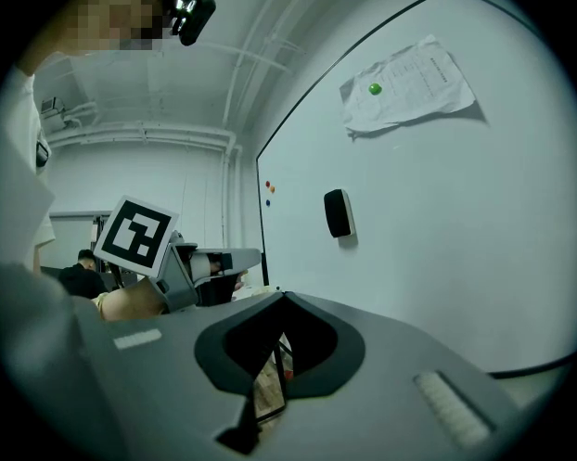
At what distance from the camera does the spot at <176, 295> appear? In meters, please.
Close to 0.095 m.
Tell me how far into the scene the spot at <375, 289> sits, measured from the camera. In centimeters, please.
I'd say 26.7 cm.
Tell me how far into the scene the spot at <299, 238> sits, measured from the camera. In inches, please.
Approximately 19.0 in.
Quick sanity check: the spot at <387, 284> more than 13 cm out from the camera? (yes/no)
Yes.
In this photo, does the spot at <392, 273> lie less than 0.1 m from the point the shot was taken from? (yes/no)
No.
